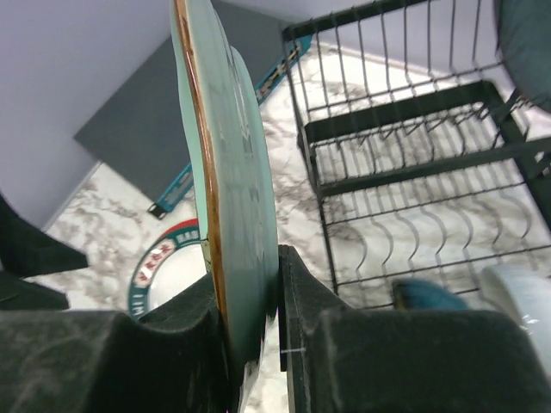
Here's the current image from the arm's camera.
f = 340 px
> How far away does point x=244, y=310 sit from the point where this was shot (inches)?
About 3.5 inches.
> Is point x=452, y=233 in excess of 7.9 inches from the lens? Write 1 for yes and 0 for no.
1
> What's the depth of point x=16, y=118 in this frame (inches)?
23.7 inches.
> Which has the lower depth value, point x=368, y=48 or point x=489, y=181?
point x=489, y=181
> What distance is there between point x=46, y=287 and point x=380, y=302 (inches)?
15.2 inches or so.
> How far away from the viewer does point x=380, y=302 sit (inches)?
Roughly 18.1 inches from the viewpoint.
